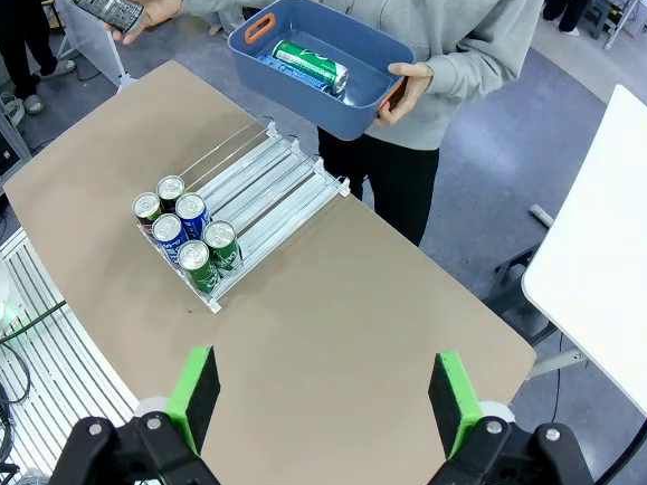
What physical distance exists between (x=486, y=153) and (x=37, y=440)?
2325 millimetres

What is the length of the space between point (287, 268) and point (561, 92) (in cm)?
274.9

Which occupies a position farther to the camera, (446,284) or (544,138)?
(544,138)

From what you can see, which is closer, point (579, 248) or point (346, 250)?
point (346, 250)

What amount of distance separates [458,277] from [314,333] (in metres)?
1.23

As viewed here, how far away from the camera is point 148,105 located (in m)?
0.93

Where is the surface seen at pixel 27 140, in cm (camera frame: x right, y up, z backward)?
(-176.9, 62.0, -189.2)

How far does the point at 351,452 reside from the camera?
628 millimetres

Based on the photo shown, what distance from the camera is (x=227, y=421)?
635mm

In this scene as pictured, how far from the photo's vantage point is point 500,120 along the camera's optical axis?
222.9 centimetres

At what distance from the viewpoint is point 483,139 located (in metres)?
2.14

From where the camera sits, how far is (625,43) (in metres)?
3.14

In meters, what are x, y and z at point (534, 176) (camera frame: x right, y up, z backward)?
(1.207, 0.382, -2.066)

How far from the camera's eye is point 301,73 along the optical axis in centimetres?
63.6

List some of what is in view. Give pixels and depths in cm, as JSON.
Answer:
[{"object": "green can", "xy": [306, 63], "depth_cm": 62.9}]

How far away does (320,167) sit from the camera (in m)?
0.87

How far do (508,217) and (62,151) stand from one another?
1.95 meters
